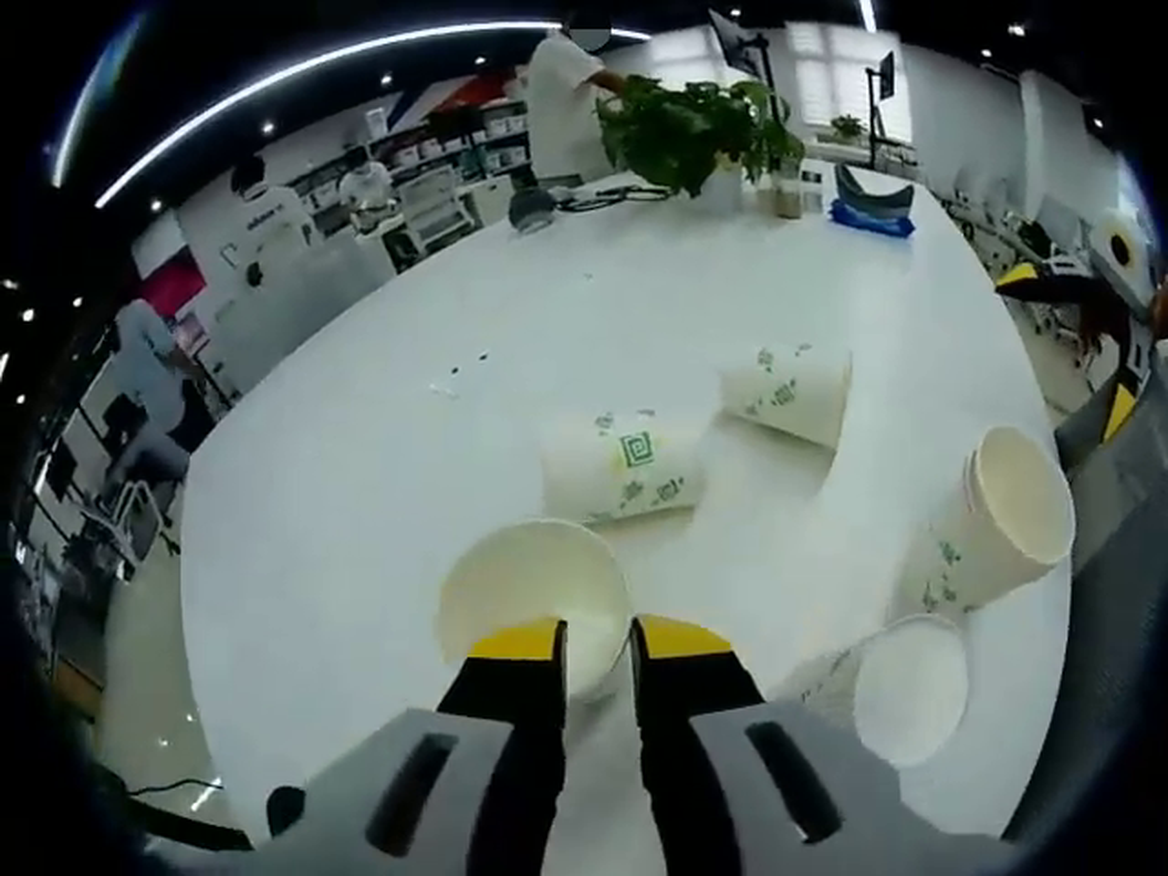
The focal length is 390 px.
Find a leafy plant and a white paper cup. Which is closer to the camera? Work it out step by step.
Leafy plant: at (667, 135), depth ~ 51.2 cm
White paper cup: at (614, 466), depth ~ 20.2 cm
Depths: 20.2 < 51.2
Closer: white paper cup
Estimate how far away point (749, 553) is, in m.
0.206
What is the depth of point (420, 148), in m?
3.747
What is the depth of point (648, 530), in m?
0.233
